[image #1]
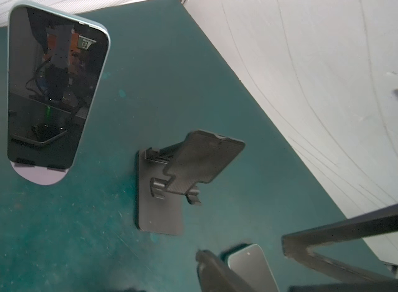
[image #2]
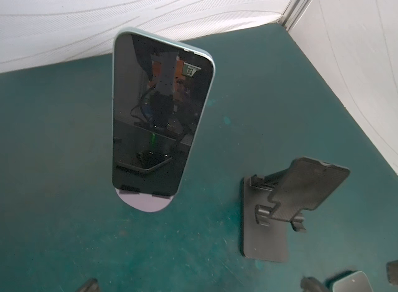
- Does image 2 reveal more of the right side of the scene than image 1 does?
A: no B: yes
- A
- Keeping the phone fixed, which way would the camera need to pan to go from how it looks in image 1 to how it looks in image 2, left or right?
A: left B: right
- A
